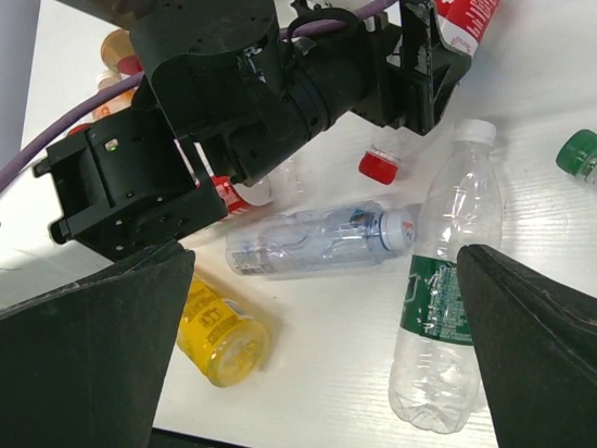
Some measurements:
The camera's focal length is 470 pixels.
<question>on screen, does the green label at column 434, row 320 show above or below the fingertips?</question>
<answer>below</answer>
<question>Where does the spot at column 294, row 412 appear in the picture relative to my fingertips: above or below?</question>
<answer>below</answer>
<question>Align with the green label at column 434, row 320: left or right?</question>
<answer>right</answer>
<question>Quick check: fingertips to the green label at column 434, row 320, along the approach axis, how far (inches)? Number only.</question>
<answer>2.1</answer>
